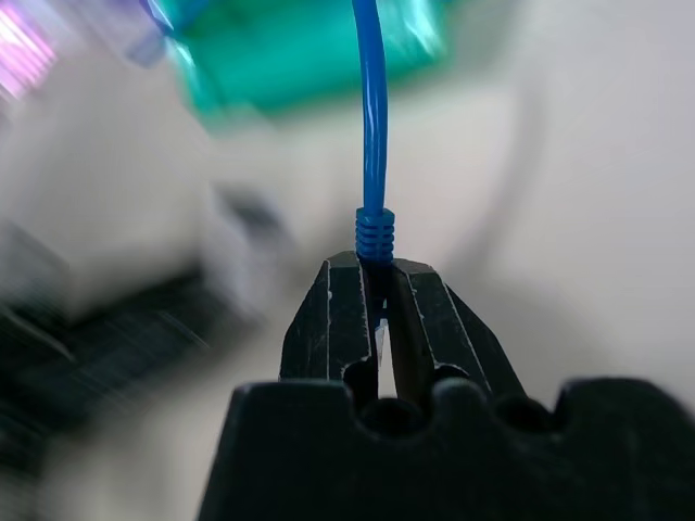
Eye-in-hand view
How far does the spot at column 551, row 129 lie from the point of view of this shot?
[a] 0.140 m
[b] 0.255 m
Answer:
a
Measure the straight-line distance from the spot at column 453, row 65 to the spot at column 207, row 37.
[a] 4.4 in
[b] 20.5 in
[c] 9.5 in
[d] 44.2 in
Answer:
a
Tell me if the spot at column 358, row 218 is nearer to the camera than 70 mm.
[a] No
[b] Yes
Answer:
a
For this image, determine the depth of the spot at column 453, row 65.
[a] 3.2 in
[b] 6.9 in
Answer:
b
